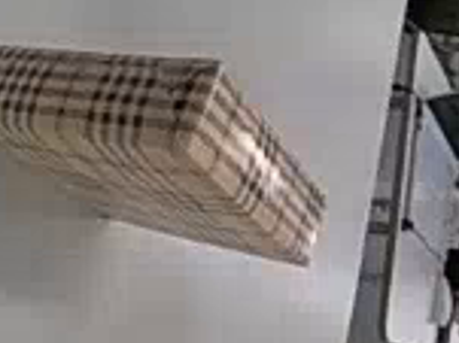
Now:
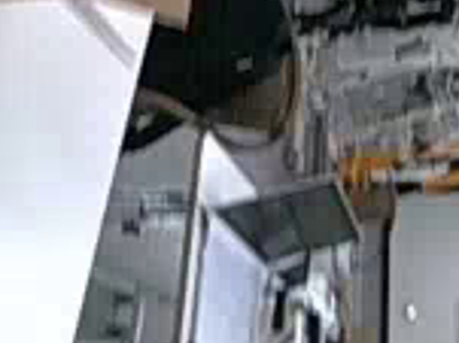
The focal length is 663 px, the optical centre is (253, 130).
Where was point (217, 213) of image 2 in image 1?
[427, 103]
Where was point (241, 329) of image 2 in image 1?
[437, 216]
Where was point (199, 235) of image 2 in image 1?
[413, 121]
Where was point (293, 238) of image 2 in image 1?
out of view
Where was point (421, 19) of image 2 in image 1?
out of view
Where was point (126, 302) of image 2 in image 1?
hidden
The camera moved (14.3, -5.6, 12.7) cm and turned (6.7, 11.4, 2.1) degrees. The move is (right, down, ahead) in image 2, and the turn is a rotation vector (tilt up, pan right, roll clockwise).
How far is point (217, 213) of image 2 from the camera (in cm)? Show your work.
Same point in image 1: (427, 103)
Lens distortion: small
Without the rotation = (427, 103) rotated by (-6.7, -11.4, -2.1) degrees = (292, 177)
Disparity in x = 292 − 217 = 75 px
Pixels from centre = 292 − 253 = 39 px
Depth = (focal length × move right − pixels from centre × move ahead) ÷ disparity = (663 × 14.3 − 39 × 12.7) ÷ 75 = (9480.9 − 495.3) ÷ 75 = 8985.6 ÷ 75 = 119.8 cm
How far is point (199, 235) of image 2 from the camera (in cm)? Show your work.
Same point in image 1: (413, 121)
Lens distortion: small
Without the rotation = (413, 121) rotated by (-6.7, -11.4, -2.1) degrees = (279, 195)
Disparity in x = 279 − 199 = 80 px
Pixels from centre = 279 − 253 = 26 px
Depth = (focal length × move right − pixels from centre × move ahead) ÷ disparity = (663 × 14.3 − 26 × 12.7) ÷ 80 = (9480.9 − 330.2) ÷ 80 = 9150.7 ÷ 80 = 114.4 cm
